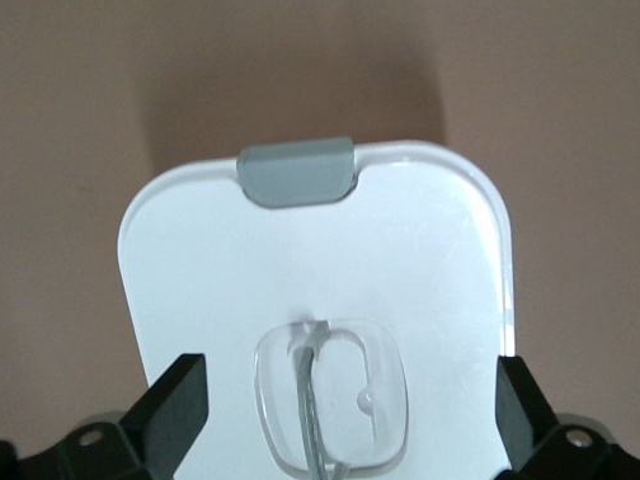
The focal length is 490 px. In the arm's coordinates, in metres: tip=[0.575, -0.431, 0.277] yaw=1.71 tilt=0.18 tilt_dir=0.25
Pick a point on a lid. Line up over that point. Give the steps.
Lid: at (334, 272)
Going straight down, the gripper lands at: (360, 245)
Error right in the image: about -0.017 m
Error up in the image: about -0.018 m
Image right, in the arm's axes = (cos(yaw), sin(yaw)) = (cos(1.71), sin(1.71)) = (-0.139, 0.990)
Image up, in the arm's axes = (-sin(yaw), cos(yaw)) = (-0.990, -0.139)
Move = error right * image right + error up * image up = -0.017 * (-0.139, 0.990) + (-0.018) * (-0.990, -0.139) = (0.020, -0.014) m
Target = tip + move = (0.575, -0.431) + (0.020, -0.014) = (0.595, -0.445) m
Length of the move = sqrt(0.020^2 + (-0.014)^2) = 0.024 m
Lined up before the move (within 0.02 m)? 0.024 >= 0.02, so no
